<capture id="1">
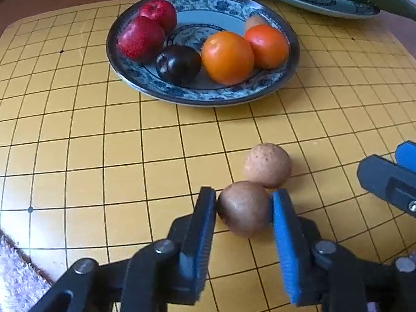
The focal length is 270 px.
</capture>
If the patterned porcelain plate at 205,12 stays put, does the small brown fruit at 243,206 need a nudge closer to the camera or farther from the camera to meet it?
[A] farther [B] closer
[A]
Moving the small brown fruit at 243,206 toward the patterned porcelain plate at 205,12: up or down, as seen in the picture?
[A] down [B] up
[B]
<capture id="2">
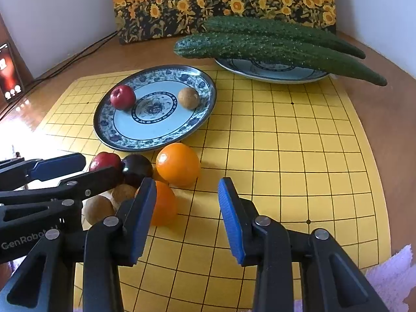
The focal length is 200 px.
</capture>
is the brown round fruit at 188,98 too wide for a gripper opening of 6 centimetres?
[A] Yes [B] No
[B]
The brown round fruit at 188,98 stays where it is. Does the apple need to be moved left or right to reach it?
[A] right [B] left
[A]
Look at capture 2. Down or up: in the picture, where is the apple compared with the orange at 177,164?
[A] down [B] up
[B]
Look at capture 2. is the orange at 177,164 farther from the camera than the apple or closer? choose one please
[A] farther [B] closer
[B]
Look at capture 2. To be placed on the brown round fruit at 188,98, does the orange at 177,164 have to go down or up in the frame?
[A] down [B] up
[B]
